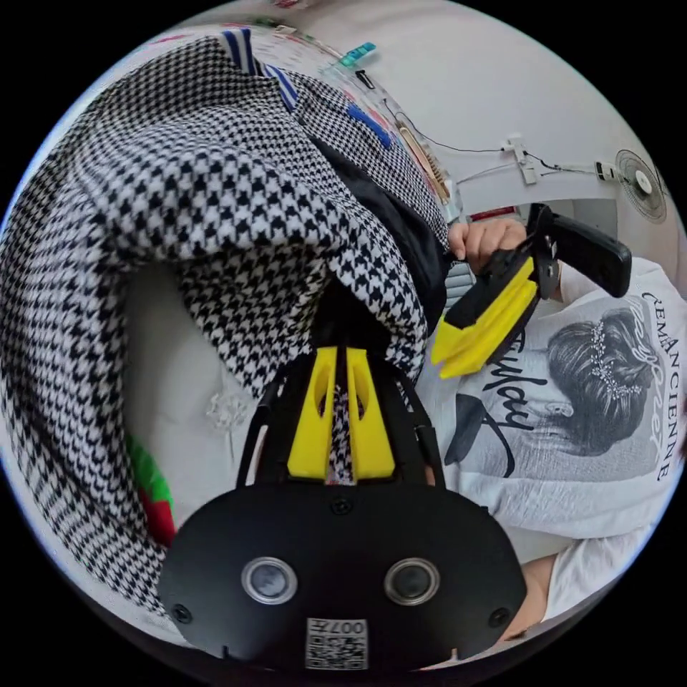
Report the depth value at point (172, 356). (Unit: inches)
4.5
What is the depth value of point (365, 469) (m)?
0.062
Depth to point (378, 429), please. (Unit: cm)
7.5
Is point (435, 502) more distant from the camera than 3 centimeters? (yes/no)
yes
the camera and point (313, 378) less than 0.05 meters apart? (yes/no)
no
